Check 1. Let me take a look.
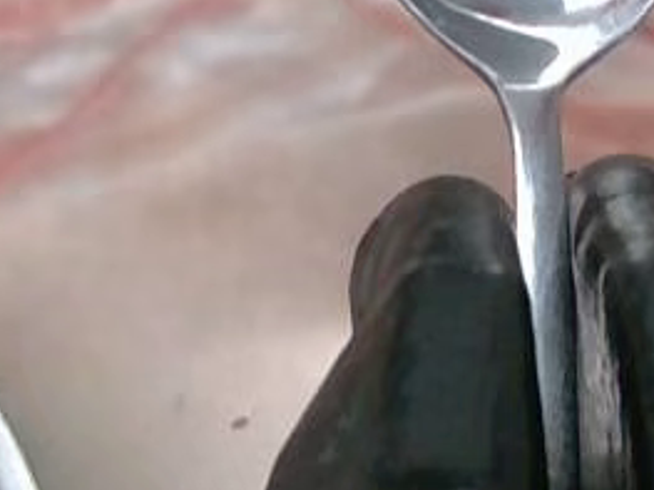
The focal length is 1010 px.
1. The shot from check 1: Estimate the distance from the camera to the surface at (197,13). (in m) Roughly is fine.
0.29 m
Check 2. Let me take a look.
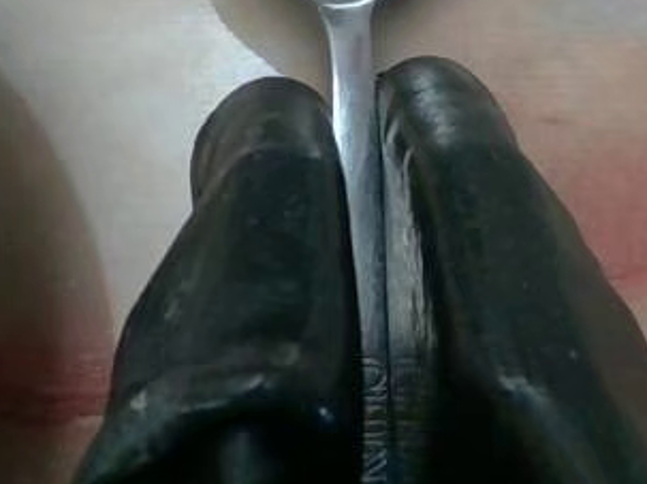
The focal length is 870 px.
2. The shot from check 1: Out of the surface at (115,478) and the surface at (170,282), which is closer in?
The surface at (115,478)
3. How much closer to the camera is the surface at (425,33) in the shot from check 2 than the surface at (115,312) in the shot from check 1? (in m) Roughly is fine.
0.10 m
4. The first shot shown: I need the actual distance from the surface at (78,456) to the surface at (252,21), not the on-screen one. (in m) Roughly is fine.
0.14 m
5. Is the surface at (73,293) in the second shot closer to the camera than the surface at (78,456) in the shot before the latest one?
Yes
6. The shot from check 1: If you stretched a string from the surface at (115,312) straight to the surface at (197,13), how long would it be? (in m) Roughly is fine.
0.11 m
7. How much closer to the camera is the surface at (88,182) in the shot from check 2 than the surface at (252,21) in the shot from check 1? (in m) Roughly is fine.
0.19 m
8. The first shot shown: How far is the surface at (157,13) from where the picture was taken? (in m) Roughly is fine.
0.29 m
